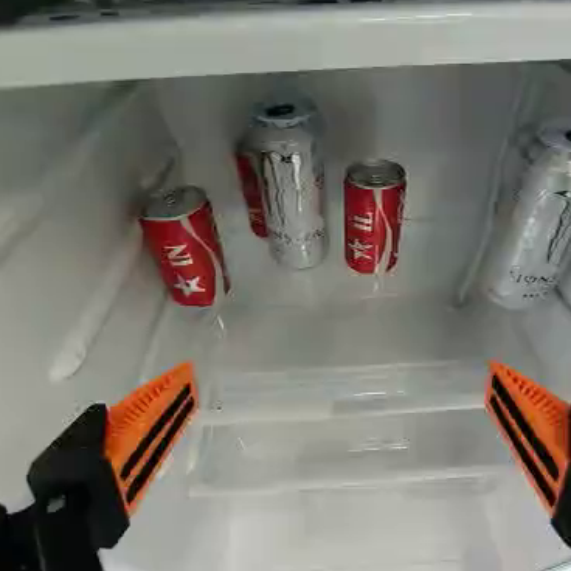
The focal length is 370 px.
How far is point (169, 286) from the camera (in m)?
0.34
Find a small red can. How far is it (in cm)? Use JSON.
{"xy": [376, 182], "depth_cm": 32.6}
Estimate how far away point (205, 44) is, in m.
0.12
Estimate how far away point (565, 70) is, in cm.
32.4
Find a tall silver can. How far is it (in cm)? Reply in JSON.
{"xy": [568, 176], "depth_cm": 25.3}
